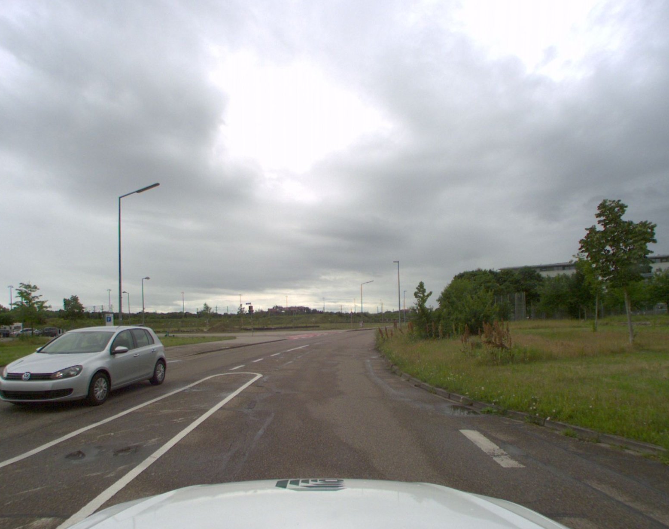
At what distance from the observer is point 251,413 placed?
20.9ft

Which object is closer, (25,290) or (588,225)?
(588,225)

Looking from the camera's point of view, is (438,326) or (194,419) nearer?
(194,419)

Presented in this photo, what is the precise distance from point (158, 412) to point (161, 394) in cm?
183

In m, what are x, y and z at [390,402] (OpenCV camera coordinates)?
(0.99, 2.48, 7.40)

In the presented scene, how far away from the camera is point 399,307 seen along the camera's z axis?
4763cm

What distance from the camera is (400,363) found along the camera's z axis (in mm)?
12796

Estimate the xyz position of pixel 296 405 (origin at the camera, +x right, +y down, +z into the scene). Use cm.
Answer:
(-70, 245, 707)

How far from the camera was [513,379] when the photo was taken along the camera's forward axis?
8.88 metres

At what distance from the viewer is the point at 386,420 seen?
590 centimetres

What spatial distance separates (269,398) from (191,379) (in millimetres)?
3740

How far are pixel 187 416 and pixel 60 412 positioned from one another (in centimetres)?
234

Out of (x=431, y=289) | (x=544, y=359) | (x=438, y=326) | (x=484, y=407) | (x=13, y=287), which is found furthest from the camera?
(x=431, y=289)

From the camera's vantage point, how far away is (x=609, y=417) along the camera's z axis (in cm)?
553

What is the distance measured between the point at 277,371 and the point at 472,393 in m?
6.18

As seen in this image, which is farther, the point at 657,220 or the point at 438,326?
the point at 438,326

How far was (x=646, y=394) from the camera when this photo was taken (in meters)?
6.71

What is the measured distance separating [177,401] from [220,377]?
3.26 metres

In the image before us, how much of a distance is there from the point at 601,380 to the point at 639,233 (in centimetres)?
1087

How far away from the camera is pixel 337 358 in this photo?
53.9 ft

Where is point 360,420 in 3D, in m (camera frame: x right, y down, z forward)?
(0.37, 2.28, 5.96)

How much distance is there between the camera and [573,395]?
23.2 feet

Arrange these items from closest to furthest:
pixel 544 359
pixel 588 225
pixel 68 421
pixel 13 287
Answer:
pixel 68 421
pixel 544 359
pixel 588 225
pixel 13 287
